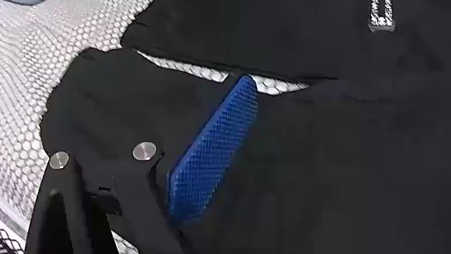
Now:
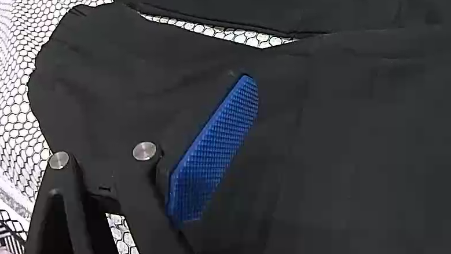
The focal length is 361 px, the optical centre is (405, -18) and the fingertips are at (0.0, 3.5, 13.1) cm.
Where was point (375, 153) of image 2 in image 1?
[378, 194]
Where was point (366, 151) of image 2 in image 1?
[370, 193]
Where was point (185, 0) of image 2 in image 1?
[192, 44]
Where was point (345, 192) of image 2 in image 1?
[350, 231]
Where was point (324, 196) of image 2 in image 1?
[330, 235]
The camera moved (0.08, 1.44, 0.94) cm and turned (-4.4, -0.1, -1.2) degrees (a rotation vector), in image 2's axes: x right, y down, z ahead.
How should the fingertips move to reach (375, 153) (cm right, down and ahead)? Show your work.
In image 1: (378, 194)
Lens distortion: too large to triangulate
Depth by eye ≈ 17.5 cm
Right of the camera ≈ -1.6 cm
Down from the camera ≈ 9.0 cm
From the fingertips = (right, down, depth) - fingertips = (-1.6, 9.0, 17.5) - (0.0, 3.5, 13.1) = (-1.6, 5.5, 4.4) cm
If I closed now, would that point be between the fingertips? no
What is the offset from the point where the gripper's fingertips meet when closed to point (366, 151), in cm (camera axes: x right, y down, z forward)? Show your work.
In image 1: (370, 193)
Lens distortion: too large to triangulate
Depth by eye ≈ 17.5 cm
Right of the camera ≈ -2.1 cm
Down from the camera ≈ 9.0 cm
From the fingertips = (right, down, depth) - fingertips = (-2.1, 9.0, 17.5) - (0.0, 3.5, 13.1) = (-2.1, 5.5, 4.4) cm
If I closed now, would that point be between the fingertips? no
